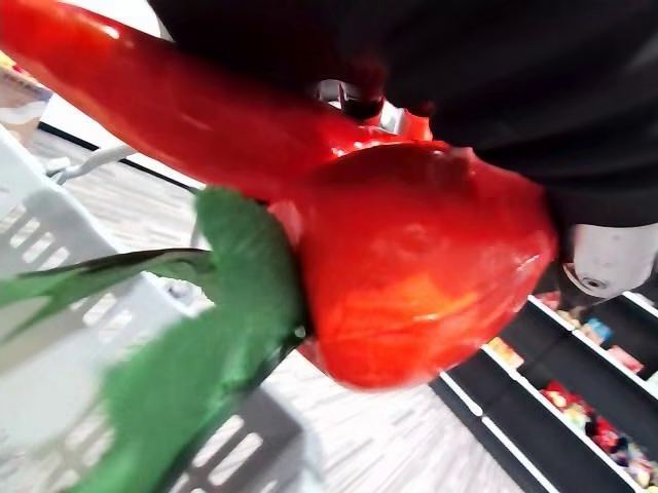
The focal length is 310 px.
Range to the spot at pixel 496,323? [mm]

Its depth is about 74 millimetres.

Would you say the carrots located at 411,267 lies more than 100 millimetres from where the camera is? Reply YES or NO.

NO.

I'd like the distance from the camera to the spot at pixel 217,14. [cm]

6.8 centimetres, roughly.

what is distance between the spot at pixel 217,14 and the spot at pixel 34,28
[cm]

I'd say 5.3 centimetres.

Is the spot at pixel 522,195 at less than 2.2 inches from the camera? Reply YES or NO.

NO.

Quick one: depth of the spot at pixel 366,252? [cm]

Its depth is about 6.8 centimetres.

